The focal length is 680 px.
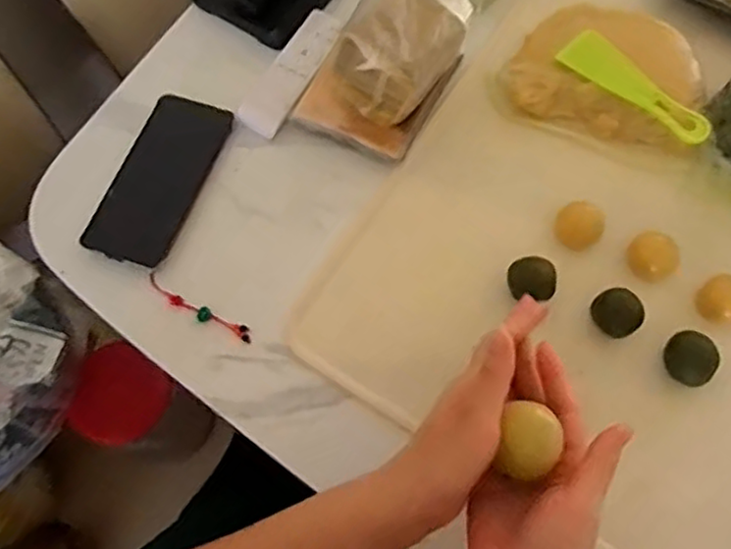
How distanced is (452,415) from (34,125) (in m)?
0.607

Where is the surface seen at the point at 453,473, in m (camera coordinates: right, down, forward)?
(0.051, 0.113, 0.390)

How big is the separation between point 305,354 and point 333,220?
4.63 inches

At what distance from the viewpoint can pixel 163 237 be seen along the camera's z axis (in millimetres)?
574

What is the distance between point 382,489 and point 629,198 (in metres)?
0.327

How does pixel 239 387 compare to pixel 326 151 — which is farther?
pixel 326 151

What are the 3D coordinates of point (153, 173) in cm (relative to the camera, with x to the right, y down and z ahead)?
(-18.4, -8.8, 58.9)

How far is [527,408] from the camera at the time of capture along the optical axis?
0.408 meters

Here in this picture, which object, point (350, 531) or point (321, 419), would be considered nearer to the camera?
point (350, 531)

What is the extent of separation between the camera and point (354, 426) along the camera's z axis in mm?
515

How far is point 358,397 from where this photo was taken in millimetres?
528

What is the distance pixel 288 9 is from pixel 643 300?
0.407 m

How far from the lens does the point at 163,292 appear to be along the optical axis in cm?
55.9

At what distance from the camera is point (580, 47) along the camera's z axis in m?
0.580

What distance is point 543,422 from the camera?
404mm

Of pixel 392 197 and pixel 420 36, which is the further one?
pixel 392 197

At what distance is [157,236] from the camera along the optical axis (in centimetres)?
57.4

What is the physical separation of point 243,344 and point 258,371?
25 millimetres

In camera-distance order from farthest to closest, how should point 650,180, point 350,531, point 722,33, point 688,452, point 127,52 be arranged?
point 127,52, point 722,33, point 650,180, point 688,452, point 350,531

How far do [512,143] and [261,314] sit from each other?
261mm

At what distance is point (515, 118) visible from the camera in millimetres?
592

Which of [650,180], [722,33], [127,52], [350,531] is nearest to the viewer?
[350,531]

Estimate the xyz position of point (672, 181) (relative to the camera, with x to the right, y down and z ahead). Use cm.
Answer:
(26.0, -7.9, 56.6)
